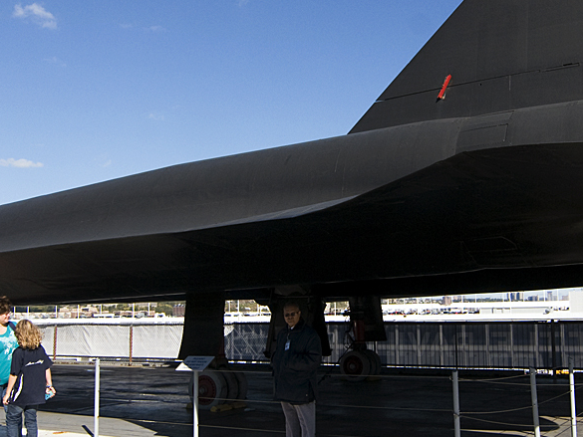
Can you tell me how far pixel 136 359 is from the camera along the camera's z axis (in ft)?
84.8

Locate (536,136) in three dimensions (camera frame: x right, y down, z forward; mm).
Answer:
(2084, -694, 6106)

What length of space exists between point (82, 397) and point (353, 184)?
8.18 m

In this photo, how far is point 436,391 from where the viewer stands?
565 inches

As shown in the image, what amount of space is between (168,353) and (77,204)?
1506 centimetres

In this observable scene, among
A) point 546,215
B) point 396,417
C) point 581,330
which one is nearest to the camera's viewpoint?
point 546,215

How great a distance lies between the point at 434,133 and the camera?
7.61m

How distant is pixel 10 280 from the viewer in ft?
39.5

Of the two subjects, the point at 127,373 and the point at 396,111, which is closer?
the point at 396,111

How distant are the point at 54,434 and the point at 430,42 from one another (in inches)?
264

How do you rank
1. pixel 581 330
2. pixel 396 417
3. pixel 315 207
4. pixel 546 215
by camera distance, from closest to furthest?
pixel 546 215, pixel 315 207, pixel 396 417, pixel 581 330

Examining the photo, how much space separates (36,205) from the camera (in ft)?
39.1

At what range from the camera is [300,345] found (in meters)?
6.86

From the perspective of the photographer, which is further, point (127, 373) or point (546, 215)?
point (127, 373)

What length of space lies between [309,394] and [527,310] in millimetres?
56397

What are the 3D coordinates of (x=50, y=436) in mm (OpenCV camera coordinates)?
(-2957, 2684, 9125)

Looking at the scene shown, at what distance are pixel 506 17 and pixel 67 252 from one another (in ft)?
22.0

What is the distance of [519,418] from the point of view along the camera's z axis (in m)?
10.6

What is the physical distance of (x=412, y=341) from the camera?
2067 cm

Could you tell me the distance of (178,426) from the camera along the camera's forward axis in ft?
31.8

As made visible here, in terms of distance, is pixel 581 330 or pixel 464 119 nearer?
pixel 464 119

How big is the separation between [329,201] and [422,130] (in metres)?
1.29

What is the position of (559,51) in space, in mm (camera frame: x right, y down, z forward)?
(2821, -1760, 7549)
